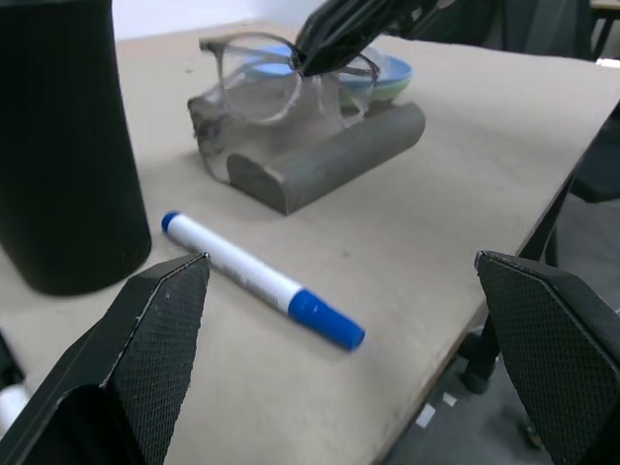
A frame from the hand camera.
Judging by depth only, is pixel column 71, row 235 nearer to the viewer than the pale green plate at column 398, row 85? (Y/N)

Y

If you measured from the camera, how much farther would pixel column 58, row 262 be than pixel column 157, row 419 (millimeters)? Reply in plain English.

Something like 89mm.

For my depth test, please say which of pixel column 566, row 297 and pixel column 220, row 110 is the farther object. Reply in plain English.

That would be pixel column 220, row 110.

Tell me the distance from the viewpoint to pixel column 318, row 35. (in millimeters) Reply in plain English.

Close to 221mm.

How far away from the viewer does pixel column 221, row 272 sit (millimeters)? Reply in plain English.

Roughly 184mm from the viewpoint.

Give the 3D distance separating the pale green plate at column 398, row 85 and pixel column 221, row 272. (in millimeters) Reply in plain English.

My estimate is 279mm.

How far is pixel column 71, row 235 to pixel column 566, row 297 (millimeters)? Reply in plain English.

About 164mm.

